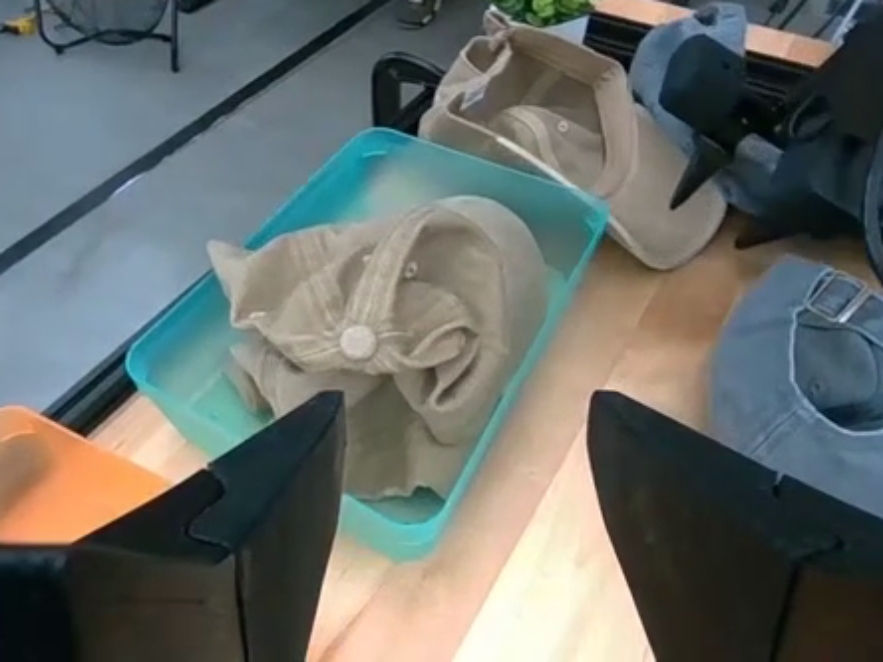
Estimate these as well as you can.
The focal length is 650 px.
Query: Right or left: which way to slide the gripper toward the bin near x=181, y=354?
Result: Left for the bin near x=181, y=354.
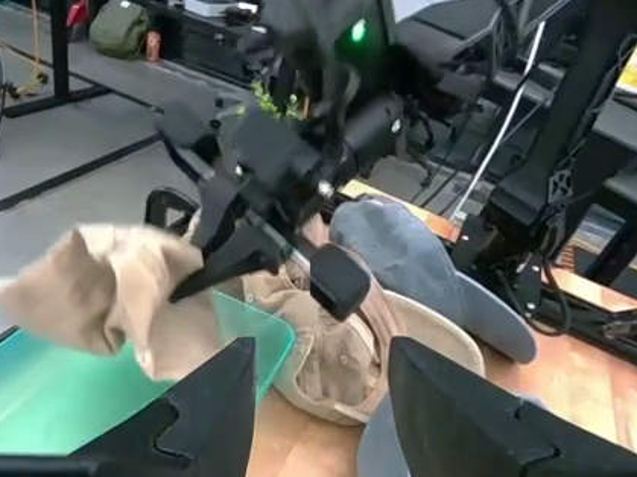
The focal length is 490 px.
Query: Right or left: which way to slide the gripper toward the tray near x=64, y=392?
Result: Left for the tray near x=64, y=392.
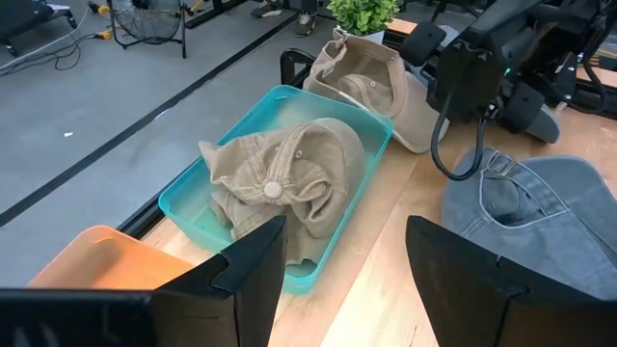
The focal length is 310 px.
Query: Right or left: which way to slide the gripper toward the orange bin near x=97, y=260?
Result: Left for the orange bin near x=97, y=260.
